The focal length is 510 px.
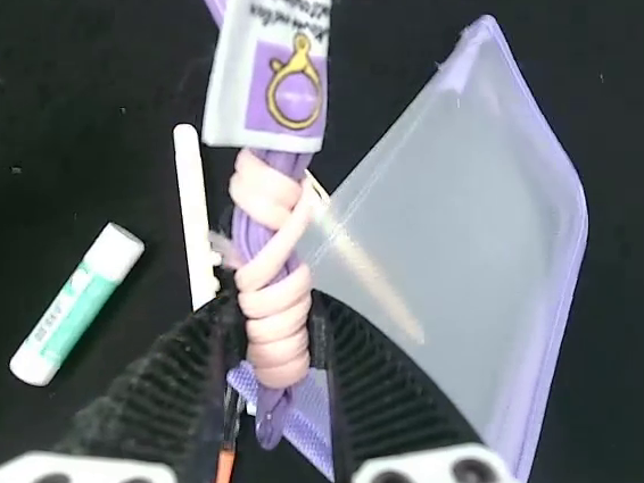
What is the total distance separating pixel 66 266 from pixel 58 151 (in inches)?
2.22

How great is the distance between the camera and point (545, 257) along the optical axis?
0.952 ft

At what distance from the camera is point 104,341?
260 millimetres

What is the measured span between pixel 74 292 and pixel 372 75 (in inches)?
7.24

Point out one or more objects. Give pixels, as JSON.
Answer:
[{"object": "pouch", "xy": [464, 242]}]

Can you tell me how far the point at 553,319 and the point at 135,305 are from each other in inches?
9.02

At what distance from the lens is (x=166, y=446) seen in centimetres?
8.4

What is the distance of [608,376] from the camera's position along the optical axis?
0.982 ft

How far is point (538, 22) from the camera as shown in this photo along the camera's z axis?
0.923ft

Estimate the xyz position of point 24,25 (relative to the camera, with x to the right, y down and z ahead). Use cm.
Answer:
(-14.2, -10.3, 24.5)

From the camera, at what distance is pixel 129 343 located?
0.859 feet

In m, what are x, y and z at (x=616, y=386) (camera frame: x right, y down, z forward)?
(0.172, 0.085, 0.300)

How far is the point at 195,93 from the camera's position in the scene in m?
0.259

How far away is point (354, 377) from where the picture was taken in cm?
10.3

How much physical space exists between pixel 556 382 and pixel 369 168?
0.538ft
